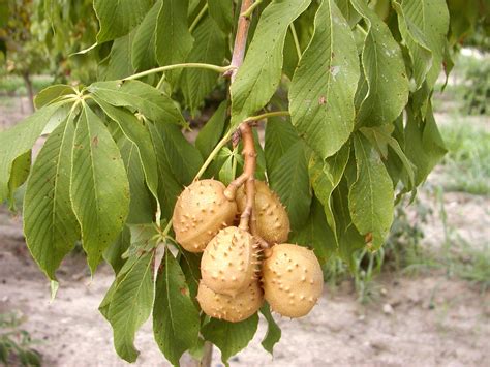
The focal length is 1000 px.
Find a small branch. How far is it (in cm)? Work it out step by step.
Pixel: (204, 170)
Endpoints: (162, 235), (228, 131)
Size in the image = sqrt((228 - 162)^2 + (235 - 131)^2) = 123 px
Real size: about 8.1 cm
Distance = focal length * real size / size in the image = 1000 * 8.1 / 123 = 65.9 cm
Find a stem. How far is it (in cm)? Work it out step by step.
Pixel: (180, 67)
Endpoints: (123, 79), (232, 66)
Size in the image = sqrt((232 - 123)^2 + (79 - 66)^2) = 110 px
Real size: about 7.4 cm
Distance = focal length * real size / size in the image = 1000 * 7.4 / 110 = 67.3 cm
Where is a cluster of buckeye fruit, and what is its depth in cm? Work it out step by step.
Pixel: (245, 253)
Endpoints: (182, 192), (306, 313)
Size in the image = sqrt((306 - 182)^2 + (313 - 192)^2) = 173 px
Real size: about 10.9 cm
Distance = focal length * real size / size in the image = 1000 * 10.9 / 173 = 63.0 cm
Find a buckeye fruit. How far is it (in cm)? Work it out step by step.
Pixel: (202, 214)
Endpoints: (183, 246), (220, 182)
Size in the image = sqrt((220 - 183)^2 + (246 - 182)^2) = 74 px
Real size: about 4.7 cm
Distance = focal length * real size / size in the image = 1000 * 4.7 / 74 = 63.5 cm
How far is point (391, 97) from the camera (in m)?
0.610
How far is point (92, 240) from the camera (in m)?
0.611
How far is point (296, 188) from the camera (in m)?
0.762
